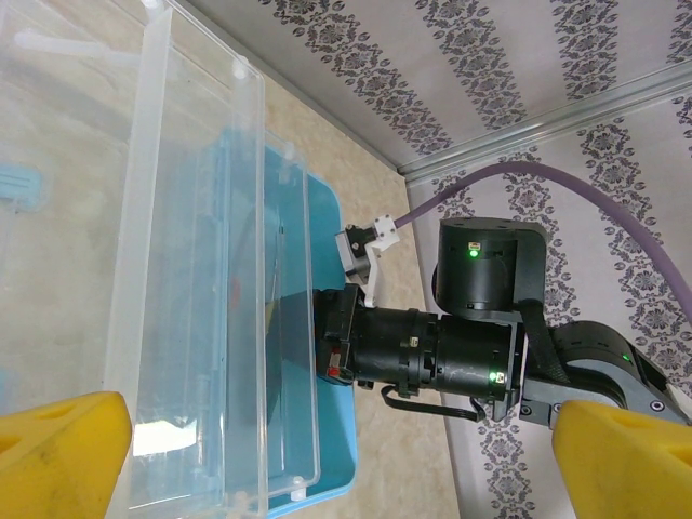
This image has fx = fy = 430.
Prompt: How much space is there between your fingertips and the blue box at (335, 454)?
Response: Roughly 28.4 centimeters.

